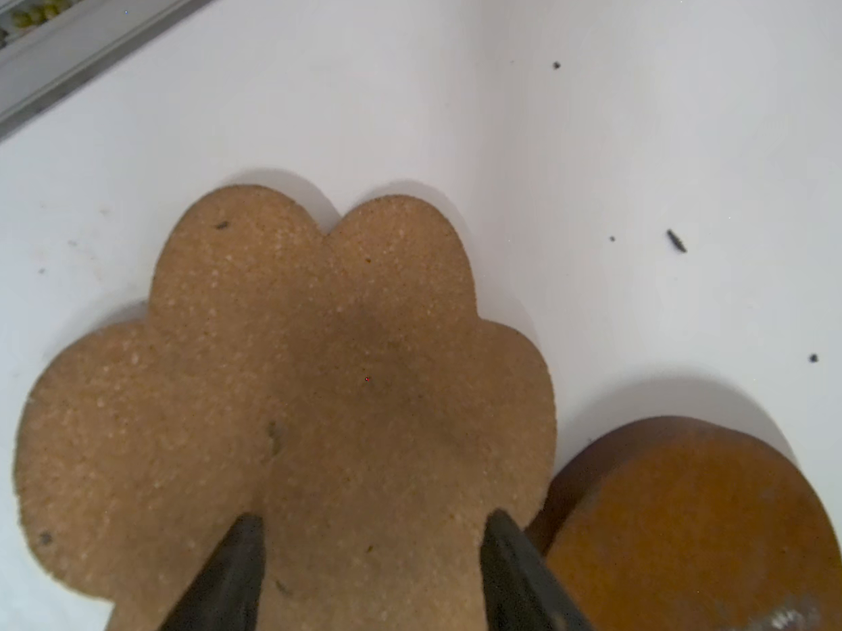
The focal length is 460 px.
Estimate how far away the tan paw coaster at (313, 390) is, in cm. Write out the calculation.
Real span ≈ 11.6 cm
Edge pixels: (17, 436), (555, 436)
Span in pixels = 555 - 17 = 538 px
Distance = focal length · real span / span in pixels = 460 · 11.6 / 538 = 9.9 cm
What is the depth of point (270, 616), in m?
0.094
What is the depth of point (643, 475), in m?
0.119
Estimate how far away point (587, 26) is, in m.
0.130
